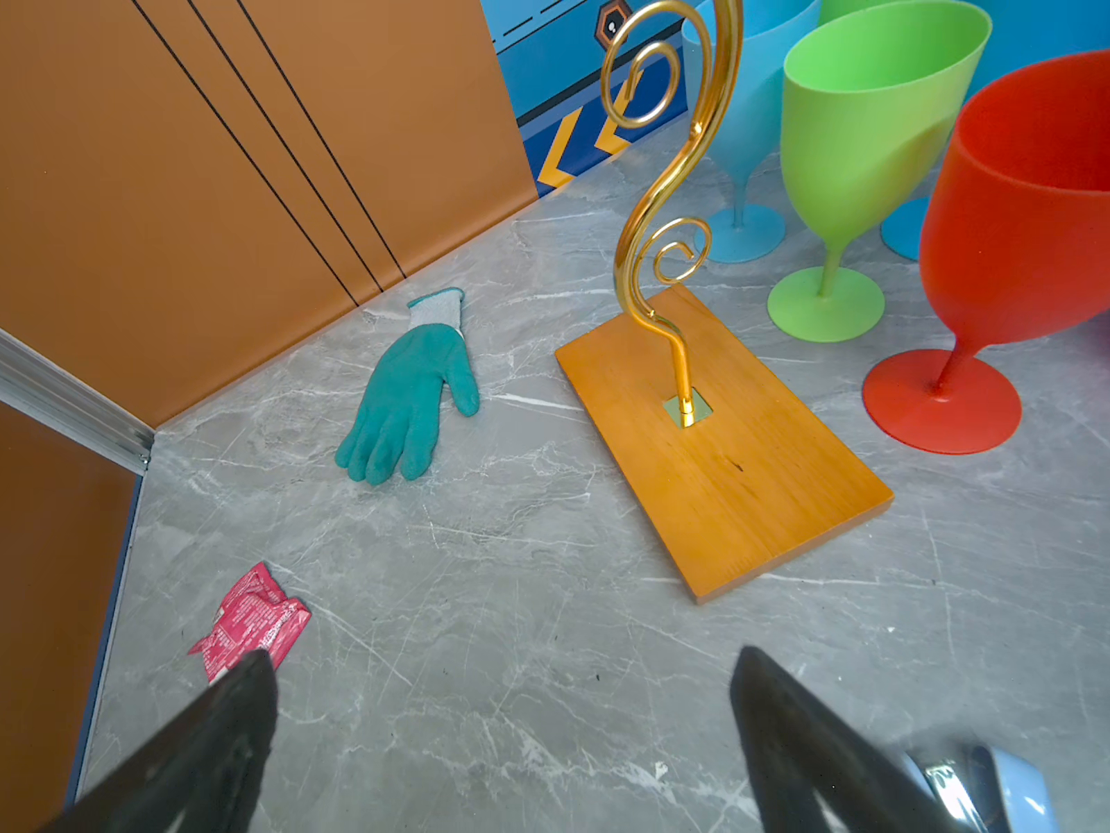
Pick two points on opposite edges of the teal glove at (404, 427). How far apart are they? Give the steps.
Physical size: about 16.5 cm
Endpoints: (373, 485), (458, 331)
Apparent size = sqrt((458 - 373)^2 + (485 - 331)^2) = 176 px
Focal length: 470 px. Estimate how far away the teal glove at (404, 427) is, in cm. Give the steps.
Distance = focal length * physical size / apparent size = 470 * 16.5 / 176 = 44.1 cm
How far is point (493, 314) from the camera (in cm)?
48.9
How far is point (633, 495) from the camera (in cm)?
32.7
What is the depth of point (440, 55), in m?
0.483
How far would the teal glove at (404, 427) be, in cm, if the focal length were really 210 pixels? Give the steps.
Distance = focal length * physical size / apparent size = 210 * 16.5 / 176 = 19.7 cm
